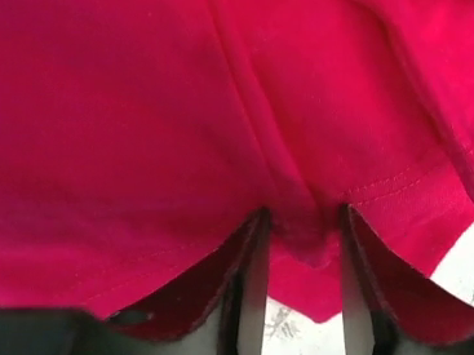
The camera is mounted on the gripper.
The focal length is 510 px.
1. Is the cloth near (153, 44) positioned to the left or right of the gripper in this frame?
left
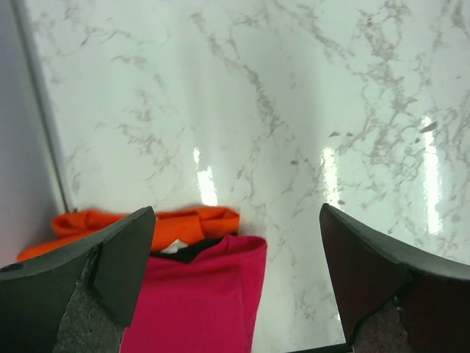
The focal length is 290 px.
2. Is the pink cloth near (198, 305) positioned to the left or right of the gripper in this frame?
left
